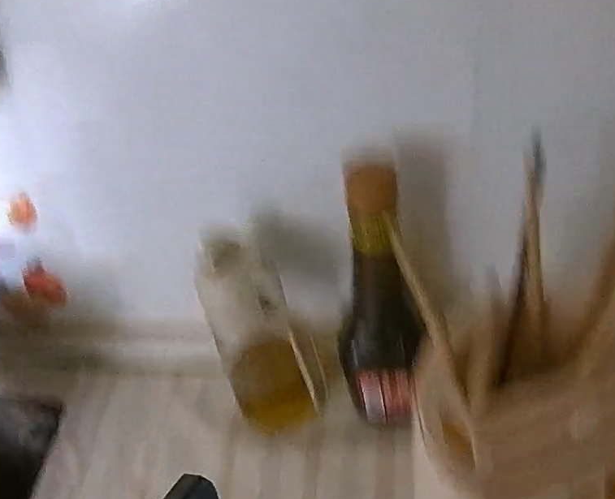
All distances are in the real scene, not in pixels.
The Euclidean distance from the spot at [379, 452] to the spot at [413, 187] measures 210 millimeters.
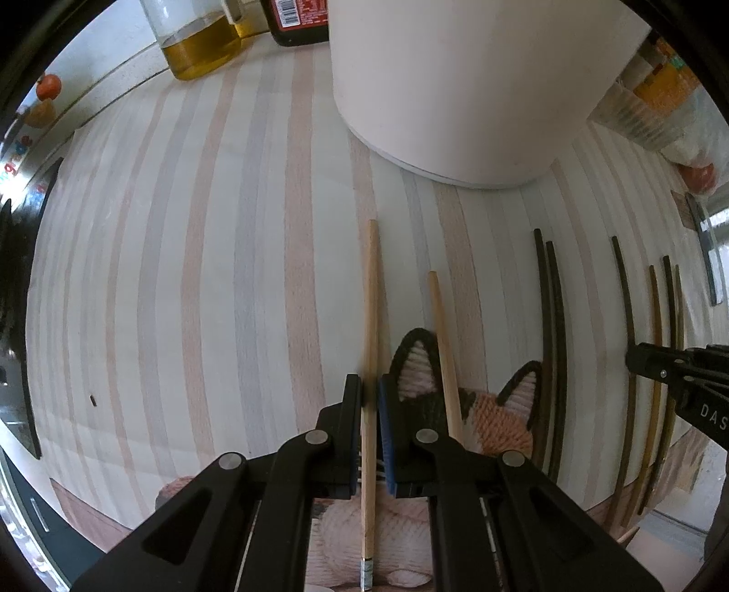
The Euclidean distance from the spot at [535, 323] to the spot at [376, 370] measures 84 millimeters.
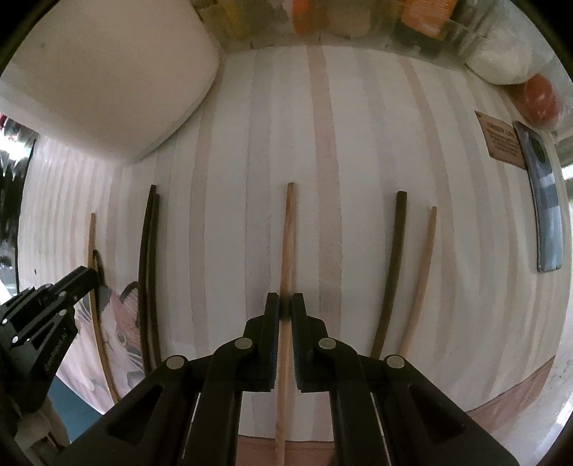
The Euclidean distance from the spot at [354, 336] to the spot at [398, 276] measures 44 millimeters.
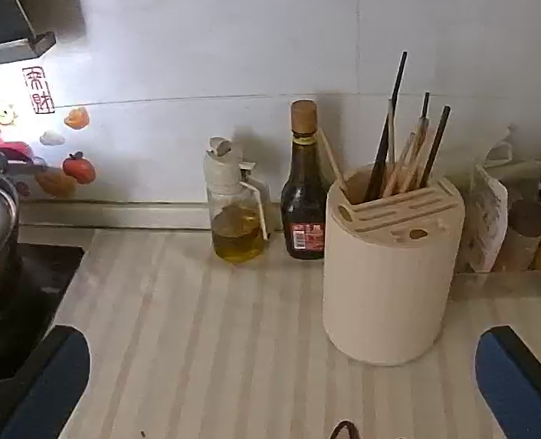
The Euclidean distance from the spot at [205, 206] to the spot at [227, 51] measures 247 millimeters.
